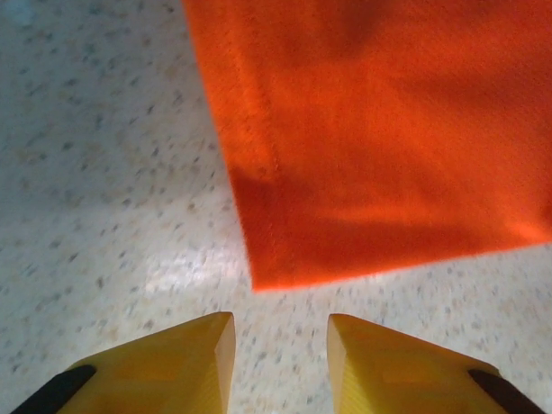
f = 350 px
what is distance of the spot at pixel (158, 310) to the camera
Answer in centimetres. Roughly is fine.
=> 14 centimetres.
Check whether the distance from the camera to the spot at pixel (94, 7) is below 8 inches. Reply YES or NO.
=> YES.
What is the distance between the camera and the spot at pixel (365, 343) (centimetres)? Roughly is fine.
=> 7 centimetres.
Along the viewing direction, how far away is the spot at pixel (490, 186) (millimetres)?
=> 139 millimetres.
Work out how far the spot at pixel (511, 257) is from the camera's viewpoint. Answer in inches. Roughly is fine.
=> 6 inches.
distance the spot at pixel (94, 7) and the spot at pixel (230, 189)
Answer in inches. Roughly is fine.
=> 3 inches.
